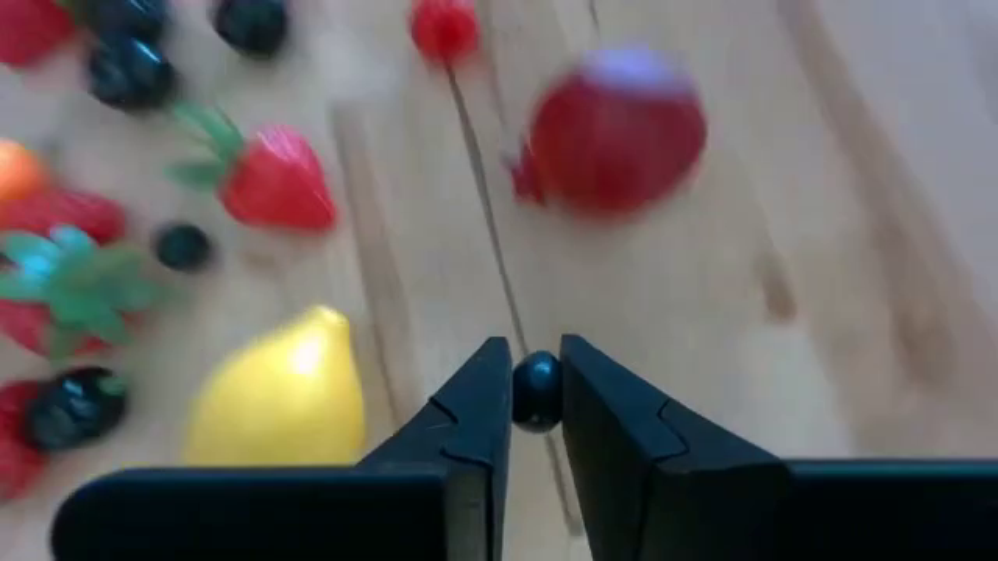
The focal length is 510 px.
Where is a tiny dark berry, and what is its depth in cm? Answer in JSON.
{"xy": [535, 391], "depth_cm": 10.0}
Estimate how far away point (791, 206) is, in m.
0.165
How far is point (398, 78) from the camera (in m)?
0.177
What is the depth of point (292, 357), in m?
0.129
